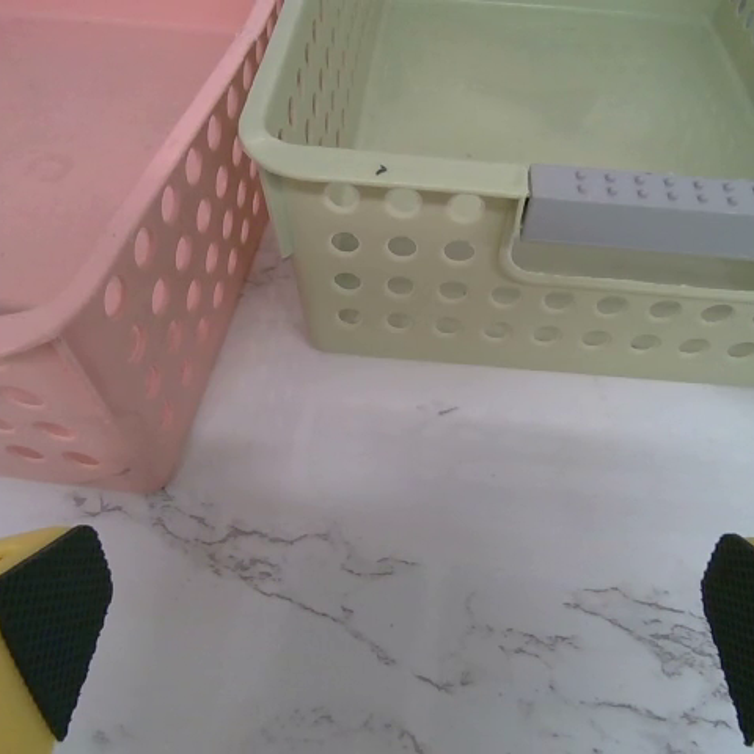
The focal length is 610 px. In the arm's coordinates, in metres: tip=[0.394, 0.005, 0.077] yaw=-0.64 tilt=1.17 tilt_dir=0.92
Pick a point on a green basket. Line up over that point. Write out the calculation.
Green basket: pixel (561, 189)
Spot straight below the gripper: (396, 667)
Error right in the picture ≈ 0.031 m
Error up in the picture ≈ 0.078 m
Picture right, in the arm's axes = (cos(yaw), sin(yaw)) = (cos(-0.64), sin(-0.64)) = (0.802, -0.597)
Picture up, in the arm's axes = (-sin(yaw), cos(yaw)) = (0.597, 0.802)
Move = error right × picture right + error up × picture up = 0.031 × (0.802, -0.597) + 0.078 × (0.597, 0.802) = (0.071, 0.044) m
Goal = tip + move = (0.394, 0.005) + (0.071, 0.044) = (0.465, 0.049) m
Distance to move = √(0.071² + 0.044²) = 0.084 m
Lined up to begin with (within 0.02 m)? 0.084 ≥ 0.02, so no
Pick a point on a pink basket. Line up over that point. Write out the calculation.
Pink basket: pixel (58, 236)
Spot straight below the gripper: (396, 667)
Error right in the picture ≈ -0.134 m
Error up in the picture ≈ 0.148 m
Picture right, in the arm's axes = (cos(yaw), sin(yaw)) = (cos(-0.64), sin(-0.64)) = (0.802, -0.597)
Picture up, in the arm's axes = (-sin(yaw), cos(yaw)) = (0.597, 0.802)
Move = error right × picture right + error up × picture up = -0.134 × (0.802, -0.597) + 0.148 × (0.597, 0.802) = (-0.019, 0.199) m
Goal = tip + move = (0.394, 0.005) + (-0.019, 0.199) = (0.375, 0.204) m
Distance to move = √((-0.019)² + 0.199²) = 0.200 m
Lined up to begin with (within 0.02 m)? 0.200 ≥ 0.02, so no
